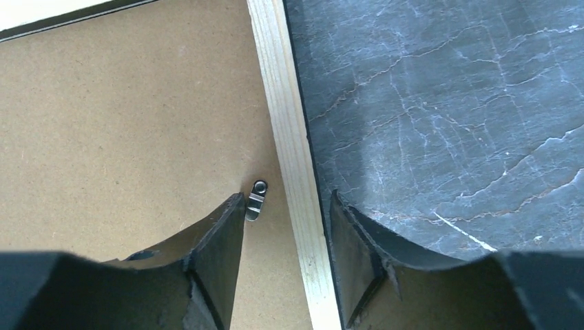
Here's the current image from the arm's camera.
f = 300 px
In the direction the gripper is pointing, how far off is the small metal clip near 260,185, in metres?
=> 0.009 m
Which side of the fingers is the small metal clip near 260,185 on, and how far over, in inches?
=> Left by 0.6 in
